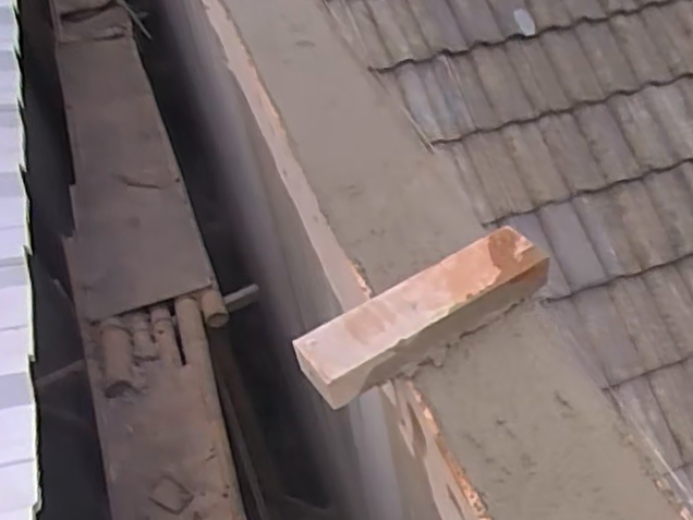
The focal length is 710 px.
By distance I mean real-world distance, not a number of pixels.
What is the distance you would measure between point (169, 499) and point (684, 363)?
65.03 inches

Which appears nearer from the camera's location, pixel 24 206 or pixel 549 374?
pixel 549 374

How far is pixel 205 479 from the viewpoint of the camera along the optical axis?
2131mm

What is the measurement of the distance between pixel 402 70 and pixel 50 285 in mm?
1483

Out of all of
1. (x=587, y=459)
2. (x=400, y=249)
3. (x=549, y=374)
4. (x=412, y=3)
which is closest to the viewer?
(x=587, y=459)

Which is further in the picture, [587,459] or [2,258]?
[2,258]

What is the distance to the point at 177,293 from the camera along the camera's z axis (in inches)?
102.56

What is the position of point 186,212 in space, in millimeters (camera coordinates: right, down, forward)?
(-613, -180, 2909)

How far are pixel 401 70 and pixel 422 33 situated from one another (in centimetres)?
12.8

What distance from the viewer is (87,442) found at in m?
2.22

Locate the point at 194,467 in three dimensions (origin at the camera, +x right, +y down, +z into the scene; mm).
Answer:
(-452, 629, 2174)

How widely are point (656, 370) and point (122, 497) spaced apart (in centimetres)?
168.4

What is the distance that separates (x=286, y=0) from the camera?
1.08m

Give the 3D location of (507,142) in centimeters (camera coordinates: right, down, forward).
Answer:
(54.8, -39.4, 240.3)

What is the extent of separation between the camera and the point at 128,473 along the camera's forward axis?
215.6cm

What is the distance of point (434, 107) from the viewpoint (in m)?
2.37

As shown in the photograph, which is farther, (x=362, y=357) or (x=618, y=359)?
(x=618, y=359)

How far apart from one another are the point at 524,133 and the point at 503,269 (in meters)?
1.87

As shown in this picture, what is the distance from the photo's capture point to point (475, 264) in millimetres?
612

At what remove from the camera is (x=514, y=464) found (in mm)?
516

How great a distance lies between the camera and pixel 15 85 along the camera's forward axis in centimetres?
131.9

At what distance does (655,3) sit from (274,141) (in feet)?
6.58

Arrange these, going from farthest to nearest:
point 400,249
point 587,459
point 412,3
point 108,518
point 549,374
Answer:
point 412,3
point 108,518
point 400,249
point 549,374
point 587,459
